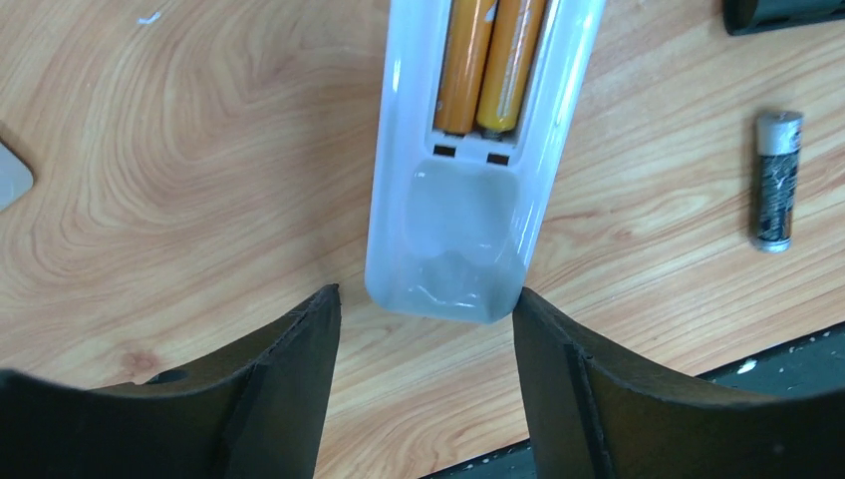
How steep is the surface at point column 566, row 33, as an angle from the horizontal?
3°
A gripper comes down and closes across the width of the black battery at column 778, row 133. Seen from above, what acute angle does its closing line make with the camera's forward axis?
73°
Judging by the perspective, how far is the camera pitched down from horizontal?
63°
